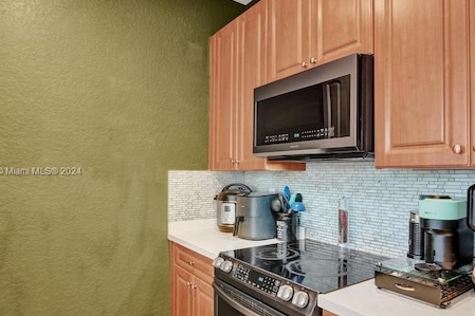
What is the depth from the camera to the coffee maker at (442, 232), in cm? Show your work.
Edge pixels: (446, 195), (446, 270)
Real span across the view ≈ 28.5 cm
Apparent span = 270 - 195 = 75 px
Focal length ≈ 340 px
Distance from the camera = focal length × real span / apparent span = 340 × 28.5 / 75 = 129.2 cm
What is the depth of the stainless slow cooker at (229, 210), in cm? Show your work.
Edge pixels: (242, 183), (219, 230)
Real span across the view ≈ 36.3 cm
Apparent span = √((242 - 219)² + (230 - 183)²) = 52 px
Distance from the camera = focal length × real span / apparent span = 340 × 36.3 / 52 = 237.3 cm
